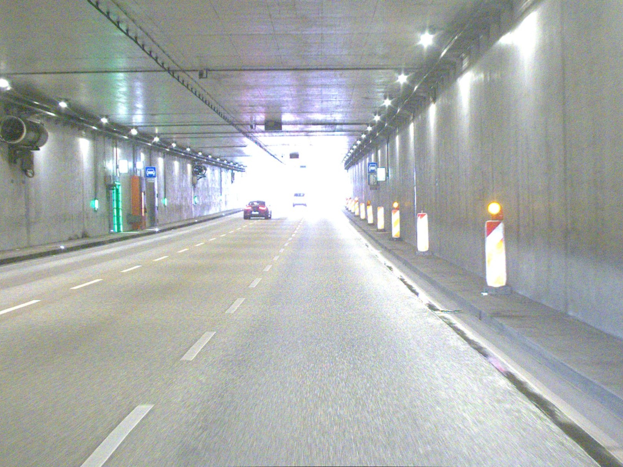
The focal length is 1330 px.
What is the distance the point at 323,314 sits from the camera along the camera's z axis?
1902 centimetres

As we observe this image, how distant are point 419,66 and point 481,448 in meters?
27.6

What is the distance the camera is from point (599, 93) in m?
15.2

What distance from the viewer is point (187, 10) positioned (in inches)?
989

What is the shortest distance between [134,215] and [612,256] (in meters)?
49.8

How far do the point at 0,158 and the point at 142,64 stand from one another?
19.8ft

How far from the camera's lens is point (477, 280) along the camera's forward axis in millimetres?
24642

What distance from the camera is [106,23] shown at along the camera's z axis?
2686cm

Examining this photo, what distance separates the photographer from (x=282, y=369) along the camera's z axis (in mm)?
12529

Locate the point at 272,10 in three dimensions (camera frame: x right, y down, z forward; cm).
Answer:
(-74, -417, 2509)

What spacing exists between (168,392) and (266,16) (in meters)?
16.2

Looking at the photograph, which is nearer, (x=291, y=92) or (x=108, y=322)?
(x=108, y=322)

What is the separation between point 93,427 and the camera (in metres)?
9.17

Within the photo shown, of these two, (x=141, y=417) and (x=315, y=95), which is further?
(x=315, y=95)

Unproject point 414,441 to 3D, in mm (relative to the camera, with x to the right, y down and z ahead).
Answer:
(677, 1353, 8729)

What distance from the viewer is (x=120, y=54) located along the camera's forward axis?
32315 mm

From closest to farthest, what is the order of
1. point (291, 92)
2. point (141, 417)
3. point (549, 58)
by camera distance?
point (141, 417) → point (549, 58) → point (291, 92)

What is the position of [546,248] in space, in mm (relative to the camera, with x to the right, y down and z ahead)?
(3414, 218, 19292)

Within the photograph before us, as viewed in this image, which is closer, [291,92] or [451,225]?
[451,225]

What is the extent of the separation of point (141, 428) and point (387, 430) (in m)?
1.67

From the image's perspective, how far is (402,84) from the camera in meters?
40.6

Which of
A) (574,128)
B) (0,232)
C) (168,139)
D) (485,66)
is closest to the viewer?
(574,128)

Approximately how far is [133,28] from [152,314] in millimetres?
10749
